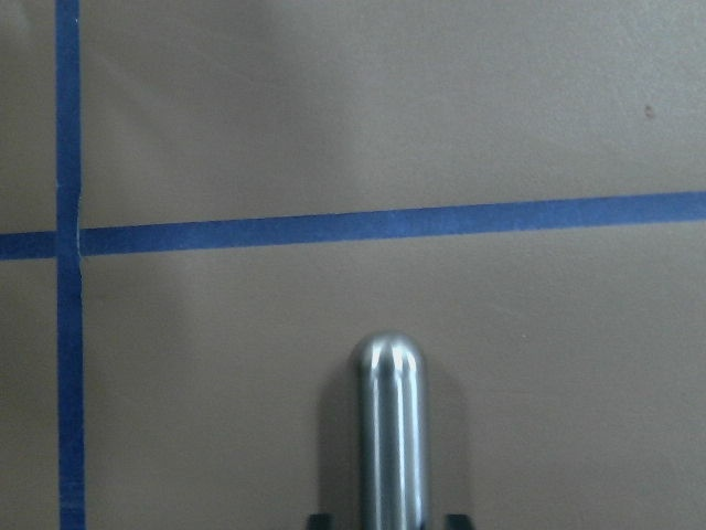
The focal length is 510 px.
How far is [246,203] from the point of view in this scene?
0.18m

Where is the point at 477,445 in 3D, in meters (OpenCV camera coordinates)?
(0.041, 0.059, 0.170)

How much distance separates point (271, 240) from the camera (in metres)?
0.18

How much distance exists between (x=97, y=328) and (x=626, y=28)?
212 millimetres

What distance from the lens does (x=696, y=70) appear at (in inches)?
6.76

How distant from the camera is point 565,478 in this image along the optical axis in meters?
0.17

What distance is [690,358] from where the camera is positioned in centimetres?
16.6

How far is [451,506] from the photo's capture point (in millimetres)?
169

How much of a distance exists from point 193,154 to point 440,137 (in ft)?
0.29

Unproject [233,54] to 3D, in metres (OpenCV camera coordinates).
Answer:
(-0.043, -0.077, 0.185)

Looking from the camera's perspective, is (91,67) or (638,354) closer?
(638,354)

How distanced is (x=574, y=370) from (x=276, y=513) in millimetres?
111

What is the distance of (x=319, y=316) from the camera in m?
0.18

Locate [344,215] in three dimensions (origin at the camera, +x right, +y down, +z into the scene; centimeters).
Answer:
(-0.3, -1.8, 17.9)

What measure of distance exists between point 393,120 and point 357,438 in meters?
0.11

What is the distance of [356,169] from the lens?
7.05 inches

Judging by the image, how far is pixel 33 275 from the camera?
18.7cm

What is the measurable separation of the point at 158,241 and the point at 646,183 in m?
0.17

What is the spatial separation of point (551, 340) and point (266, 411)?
0.324 ft
